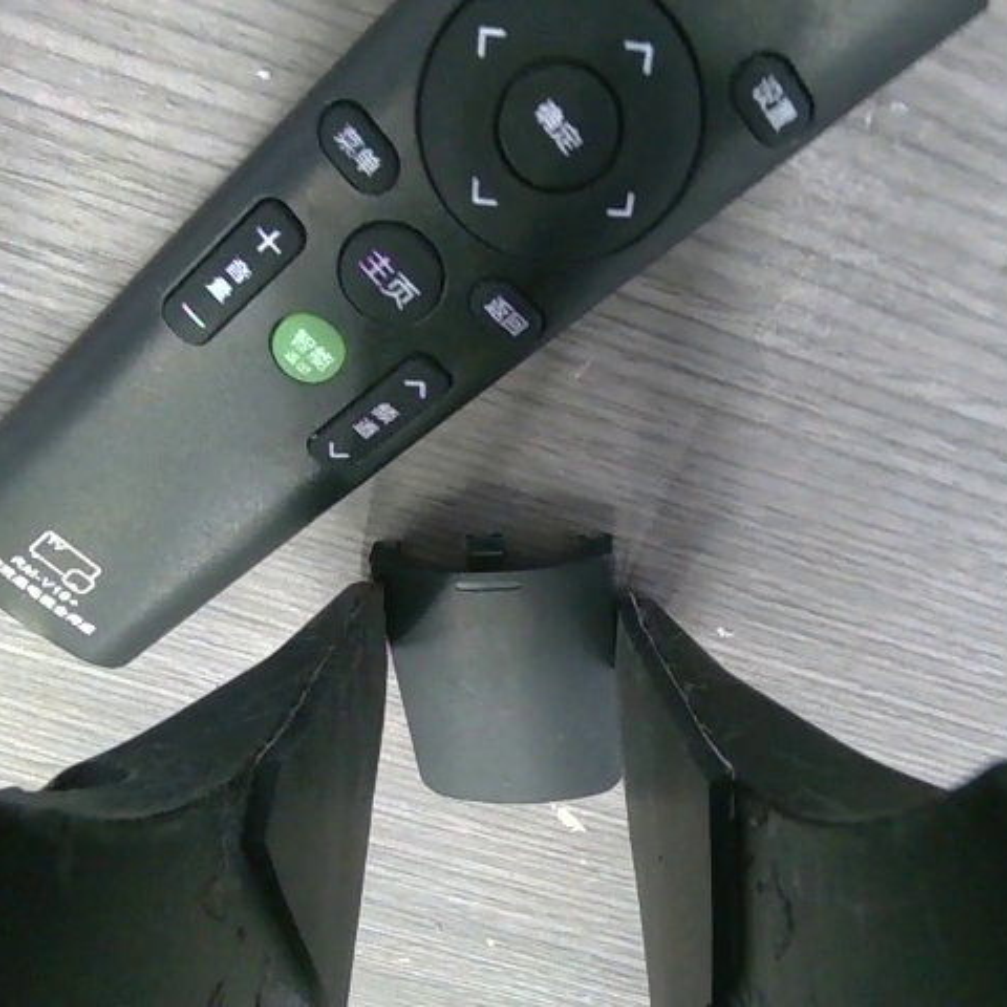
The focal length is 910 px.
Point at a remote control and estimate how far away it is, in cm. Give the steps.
Position in the image: (525, 135)
Edge pixels: (315, 89), (521, 359)
Span in pixels = √((521 - 315)² + (359 - 89)²) = 340 px
True span ≈ 3.7 cm
Depth = focal length × true span / span in pixels = 910 × 3.7 / 340 = 9.9 cm
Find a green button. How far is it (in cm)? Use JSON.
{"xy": [309, 347], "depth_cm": 11.1}
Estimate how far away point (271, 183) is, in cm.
10.2
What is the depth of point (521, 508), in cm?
14.0
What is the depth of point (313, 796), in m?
0.086
